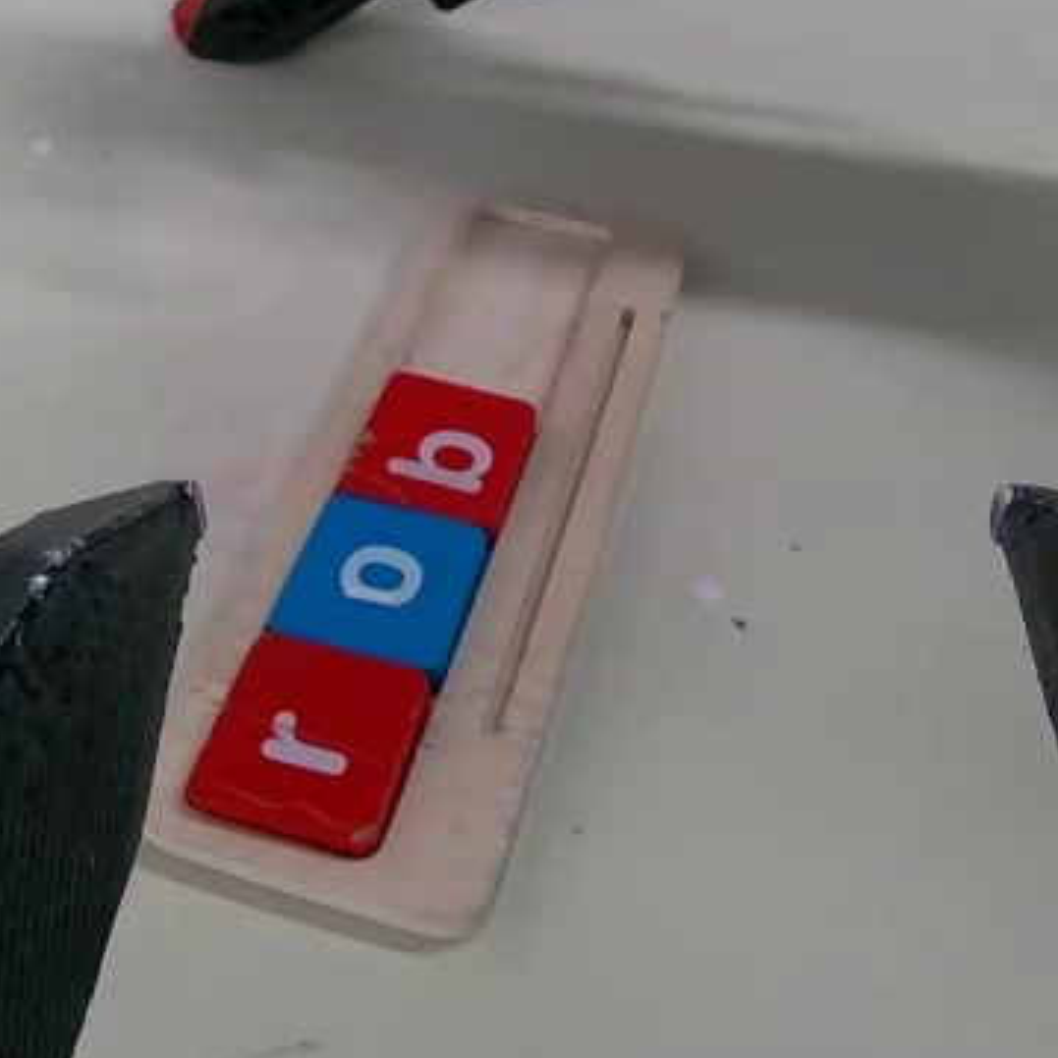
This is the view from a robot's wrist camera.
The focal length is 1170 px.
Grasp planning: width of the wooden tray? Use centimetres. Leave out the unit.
6.1
